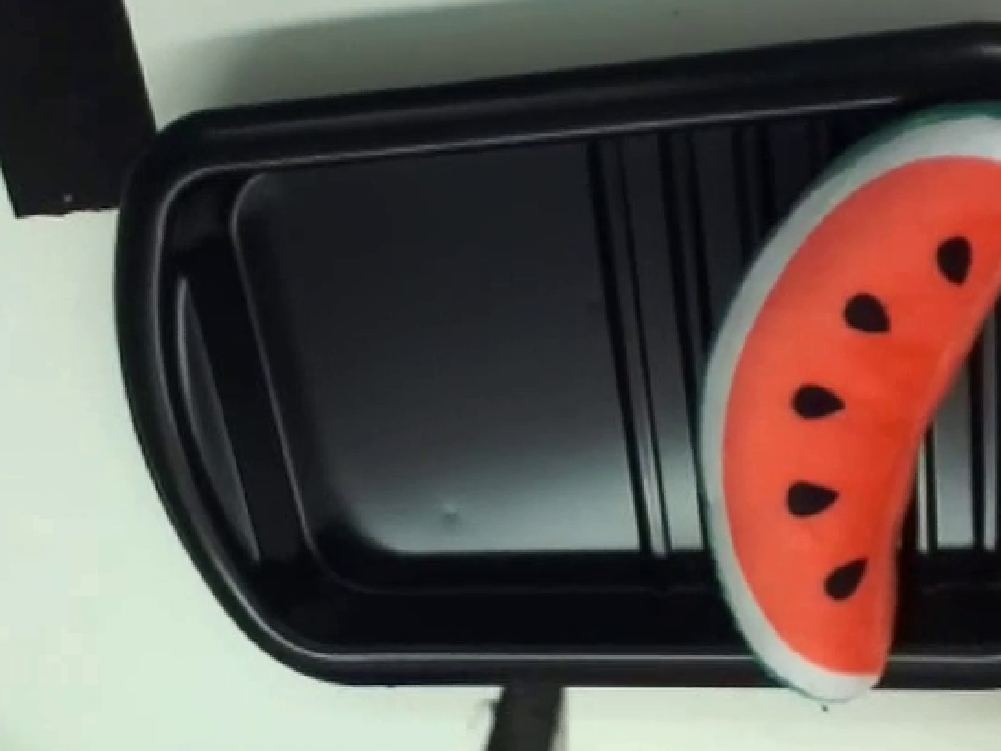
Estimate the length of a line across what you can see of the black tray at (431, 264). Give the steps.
Physical span ≈ 15.0 cm
Edges: (624, 67), (693, 682)
Span in the image = sqrt((693 - 624)^2 + (682 - 67)^2) = 619 px
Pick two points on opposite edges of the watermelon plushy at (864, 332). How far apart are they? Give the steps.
Physical span ≈ 12.5 cm
Edges: (747, 640), (951, 107)
Span in the image = sqrt((951 - 747)^2 + (640 - 107)^2) = 571 px
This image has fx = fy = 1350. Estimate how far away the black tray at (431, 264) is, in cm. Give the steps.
Depth = focal length * physical span / span in the image = 1350 * 15.0 / 619 = 32.7 cm
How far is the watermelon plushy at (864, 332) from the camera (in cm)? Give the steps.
Depth = focal length * physical span / span in the image = 1350 * 12.5 / 571 = 29.6 cm
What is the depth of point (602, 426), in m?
0.353
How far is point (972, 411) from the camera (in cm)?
32.7
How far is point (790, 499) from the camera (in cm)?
29.7
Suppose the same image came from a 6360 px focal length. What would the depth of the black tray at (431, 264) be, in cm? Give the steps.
Depth = focal length * physical span / span in the image = 6360 * 15.0 / 619 = 154.1 cm
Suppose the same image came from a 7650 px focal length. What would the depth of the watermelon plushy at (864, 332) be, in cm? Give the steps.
Depth = focal length * physical span / span in the image = 7650 * 12.5 / 571 = 167.5 cm
